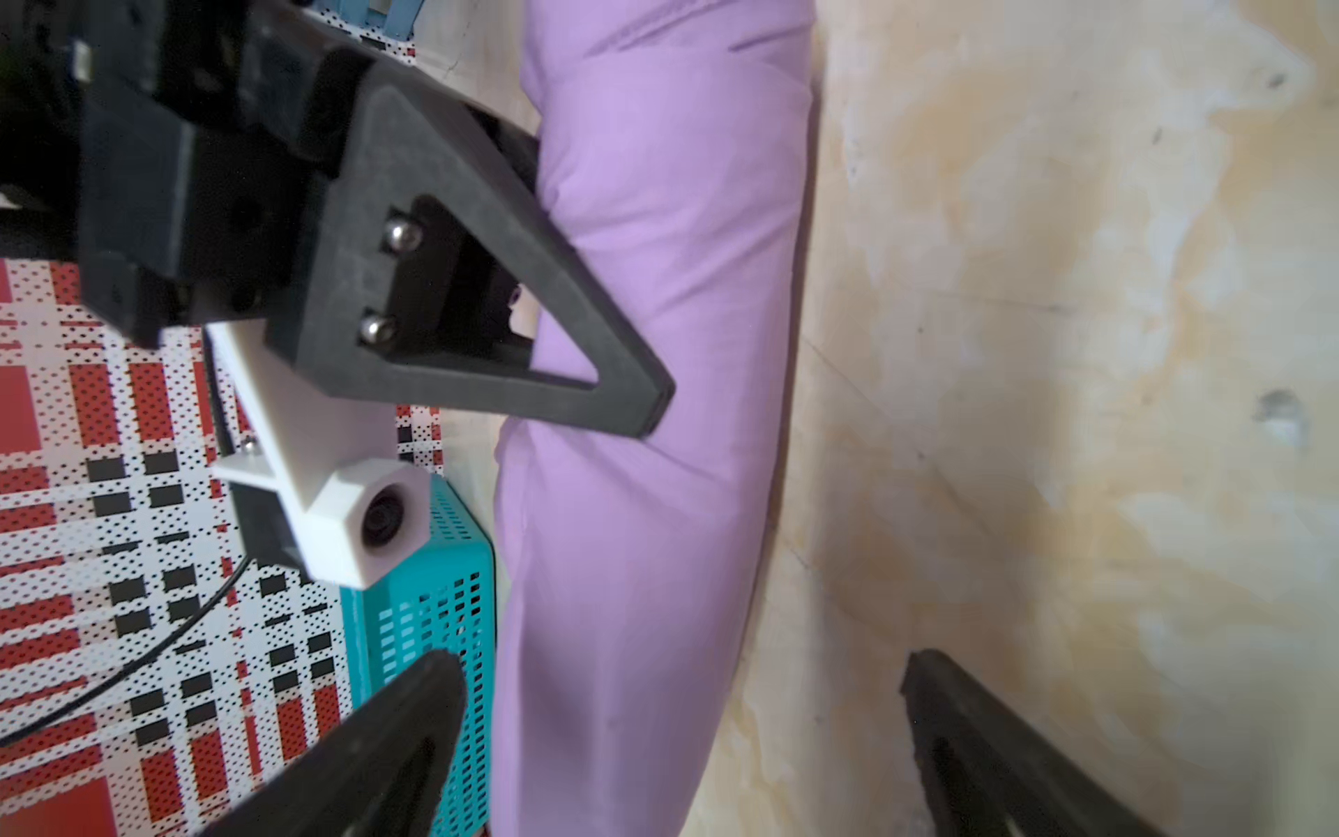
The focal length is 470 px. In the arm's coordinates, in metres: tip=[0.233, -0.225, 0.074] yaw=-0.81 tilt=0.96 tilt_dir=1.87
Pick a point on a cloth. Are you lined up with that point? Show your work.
Cloth: at (667, 91)
Going straight down, the gripper lands at: (852, 586)
Error right in the image ≈ -0.008 m
Error up in the image ≈ 0.111 m
Image right, in the arm's axes = (cos(yaw), sin(yaw)) = (cos(-0.81), sin(-0.81)) = (0.689, -0.724)
Image up, in the arm's axes = (-sin(yaw), cos(yaw)) = (0.724, 0.689)
Move = error right × image right + error up × image up = -0.008 × (0.689, -0.724) + 0.111 × (0.724, 0.689) = (0.075, 0.082) m
Target = tip + move = (0.233, -0.225) + (0.075, 0.082) = (0.308, -0.143) m
Length of the move = √(0.075² + 0.082²) = 0.111 m
Lined up (within 0.02 m)? 0.111 ≥ 0.02, so no
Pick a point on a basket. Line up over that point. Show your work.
Basket: at (425, 608)
Going straight down, the gripper lands at: (852, 586)
Error right in the image ≈ -0.336 m
Error up in the image ≈ -0.119 m
Image right, in the arm's axes = (cos(yaw), sin(yaw)) = (cos(-0.81), sin(-0.81)) = (0.689, -0.724)
Image up, in the arm's axes = (-sin(yaw), cos(yaw)) = (0.724, 0.689)
Move = error right × image right + error up × image up = -0.336 × (0.689, -0.724) + (-0.119) × (0.724, 0.689) = (-0.318, 0.161) m
Target = tip + move = (0.233, -0.225) + (-0.318, 0.161) = (-0.085, -0.064) m
Length of the move = √((-0.318)² + 0.161²) = 0.356 m
Lined up to begin with (within 0.02 m)? 0.356 ≥ 0.02, so no
